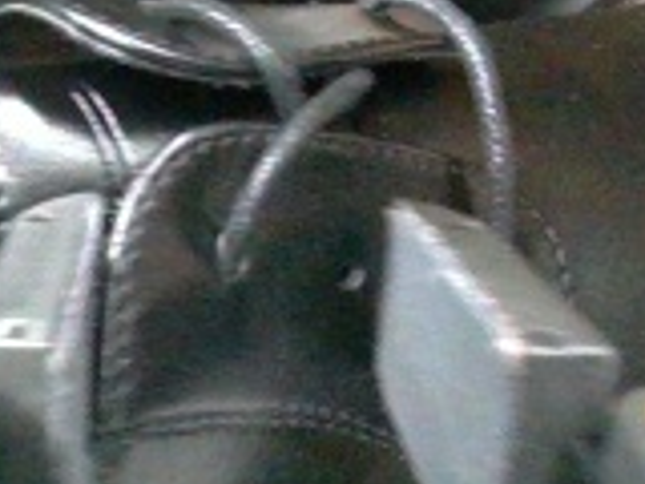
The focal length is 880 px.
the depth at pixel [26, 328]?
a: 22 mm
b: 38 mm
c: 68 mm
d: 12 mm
c: 68 mm
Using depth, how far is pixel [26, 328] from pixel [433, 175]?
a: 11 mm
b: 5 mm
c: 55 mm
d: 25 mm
c: 55 mm
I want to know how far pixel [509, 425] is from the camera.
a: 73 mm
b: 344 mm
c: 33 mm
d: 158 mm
a: 73 mm
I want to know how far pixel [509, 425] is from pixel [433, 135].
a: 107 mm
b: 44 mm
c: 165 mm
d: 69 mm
b: 44 mm
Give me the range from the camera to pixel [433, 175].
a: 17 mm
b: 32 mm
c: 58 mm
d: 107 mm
d: 107 mm
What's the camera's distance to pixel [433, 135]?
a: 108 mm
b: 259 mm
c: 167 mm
a: 108 mm
